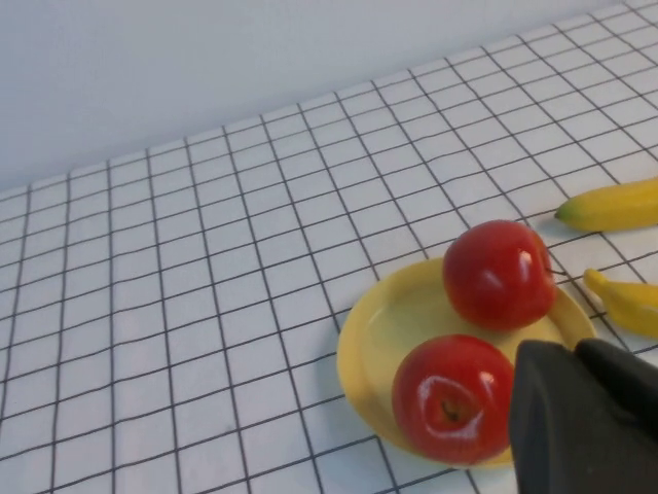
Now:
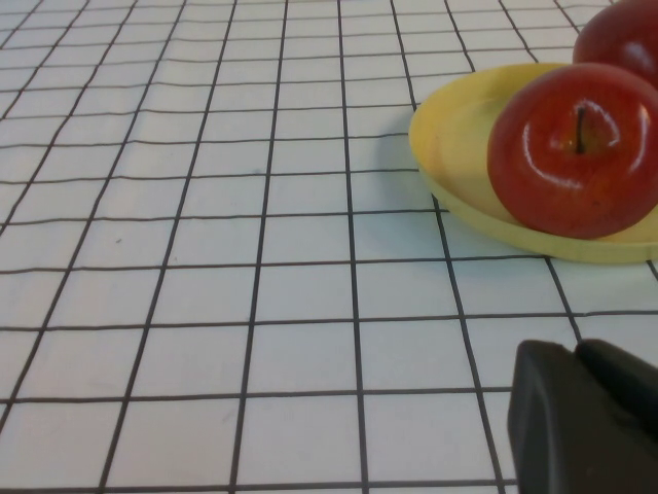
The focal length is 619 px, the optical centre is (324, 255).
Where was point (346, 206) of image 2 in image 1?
[308, 449]
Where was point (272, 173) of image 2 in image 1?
[242, 427]
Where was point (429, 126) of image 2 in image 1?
[351, 346]
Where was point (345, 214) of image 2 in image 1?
[309, 459]
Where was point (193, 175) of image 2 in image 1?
[181, 447]
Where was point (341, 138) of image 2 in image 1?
[286, 370]
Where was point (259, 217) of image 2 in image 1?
[244, 481]
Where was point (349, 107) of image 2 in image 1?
[284, 331]
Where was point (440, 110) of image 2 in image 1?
[356, 325]
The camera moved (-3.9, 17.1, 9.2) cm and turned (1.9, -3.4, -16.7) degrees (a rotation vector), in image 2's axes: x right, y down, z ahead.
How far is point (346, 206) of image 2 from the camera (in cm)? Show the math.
Same point in image 1: (308, 449)
Lens distortion: small
Corrected for the turn = (308, 449) rotated by (-1.9, 3.4, 16.7) degrees = (286, 463)
Disparity in y = 463 − 206 = 257 px
Pixels from centre = 463 − 255 = 208 px
Depth = (focal length × move down − pixels from centre × move ahead) ÷ disparity = (619 × 17.1 − 208 × 9.2) ÷ 257 = (10584.9 − 1913.6) ÷ 257 = 8671.3 ÷ 257 = 33.7 cm
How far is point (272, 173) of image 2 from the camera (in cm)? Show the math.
Same point in image 1: (242, 427)
Lens distortion: small
Corrected for the turn = (242, 427) rotated by (-1.9, 3.4, 16.7) degrees = (229, 422)
Disparity in y = 422 − 173 = 249 px
Pixels from centre = 422 − 255 = 167 px
Depth = (focal length × move down − pixels from centre × move ahead) ÷ disparity = (619 × 17.1 − 167 × 9.2) ÷ 249 = (10584.9 − 1536.4) ÷ 249 = 9048.5 ÷ 249 = 36.3 cm
